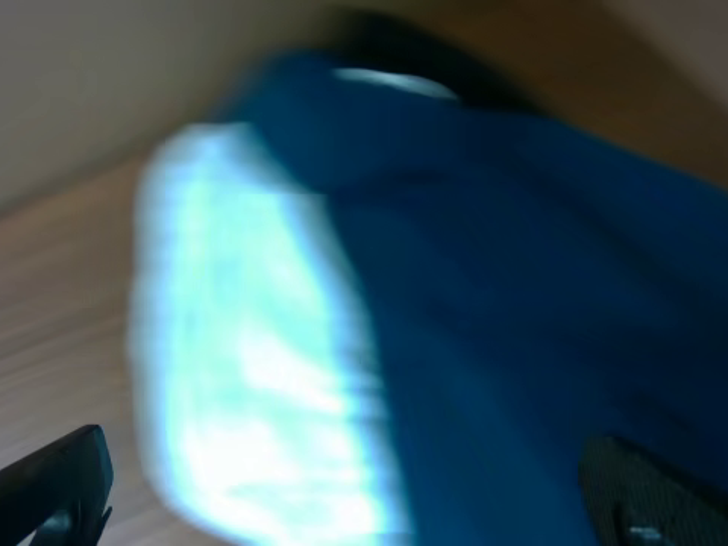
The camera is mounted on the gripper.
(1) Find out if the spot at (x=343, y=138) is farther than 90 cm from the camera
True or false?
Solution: False
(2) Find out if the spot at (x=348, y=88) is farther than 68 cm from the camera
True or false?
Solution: False
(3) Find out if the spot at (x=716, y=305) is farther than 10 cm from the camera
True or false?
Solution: True
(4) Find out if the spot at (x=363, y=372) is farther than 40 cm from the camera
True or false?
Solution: False
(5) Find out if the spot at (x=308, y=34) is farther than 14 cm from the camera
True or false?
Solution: True
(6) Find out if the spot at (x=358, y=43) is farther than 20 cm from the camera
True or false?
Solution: True
